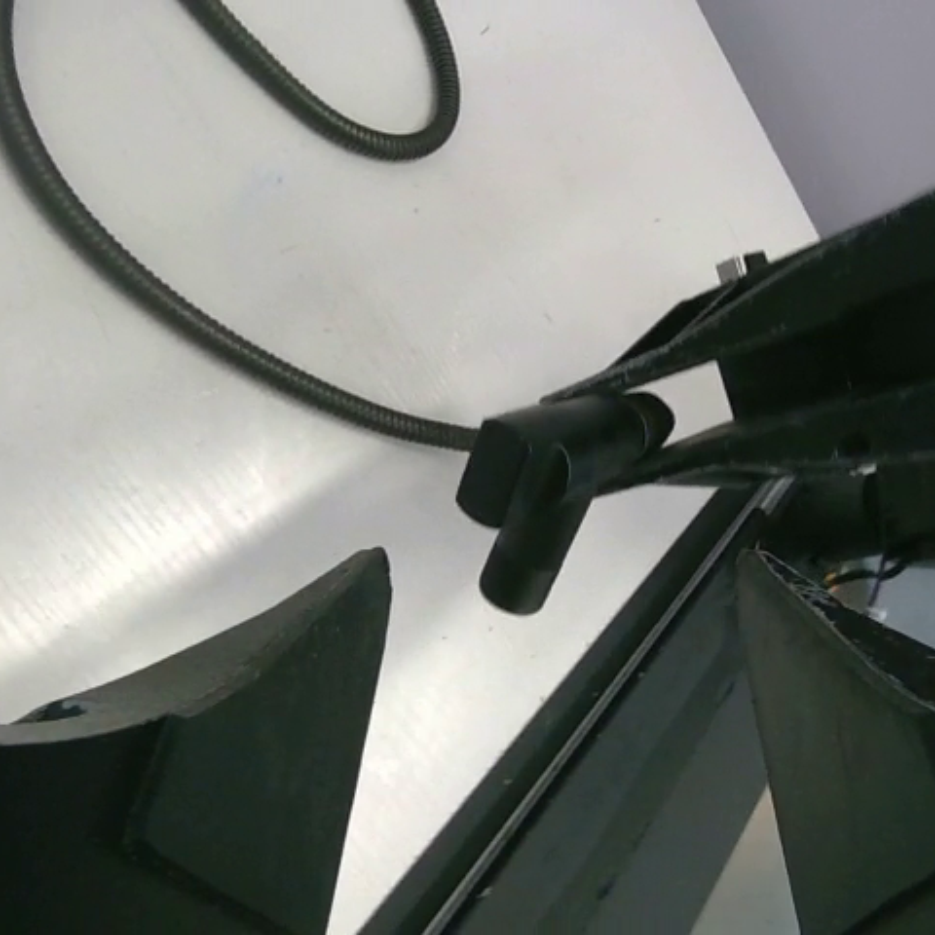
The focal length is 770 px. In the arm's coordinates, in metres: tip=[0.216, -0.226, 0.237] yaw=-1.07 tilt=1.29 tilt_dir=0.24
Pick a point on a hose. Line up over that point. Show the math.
Hose: pixel (10, 117)
Spot straight below the gripper: (208, 646)
Offset right in the image ≈ -0.105 m
Offset up in the image ≈ 0.196 m
Image right, in the arm's axes = (cos(yaw), sin(yaw)) = (cos(-1.07), sin(-1.07)) = (0.480, -0.877)
Image up, in the arm's axes = (-sin(yaw), cos(yaw)) = (0.877, 0.480)
Move = offset right × image right + offset up × image up = -0.105 × (0.480, -0.877) + 0.196 × (0.877, 0.480) = (0.121, 0.186) m
Goal = tip + move = (0.216, -0.226) + (0.121, 0.186) = (0.337, -0.040) m
Distance to move = √(0.121² + 0.186²) = 0.222 m
Already lined up (within 0.02 m)? 0.222 ≥ 0.02, so no
